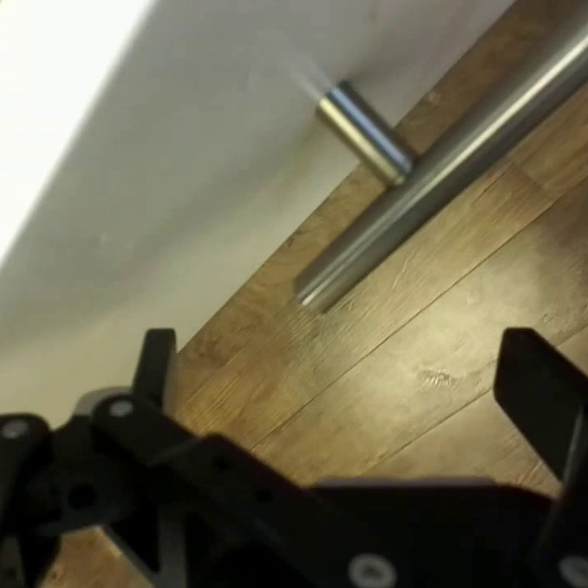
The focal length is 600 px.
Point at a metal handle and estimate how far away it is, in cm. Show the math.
Location: (418, 207)
Edges: (459, 120), (495, 161)
Size in the image = √((495 - 459)² + (161 - 120)²) = 55 px
Physical size ≈ 1.2 cm
Distance from the camera = focal length × physical size / size in the image = 600 × 1.2 / 55 = 13.1 cm
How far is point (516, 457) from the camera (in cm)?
99.8
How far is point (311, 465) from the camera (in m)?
1.224
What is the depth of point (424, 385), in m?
1.064
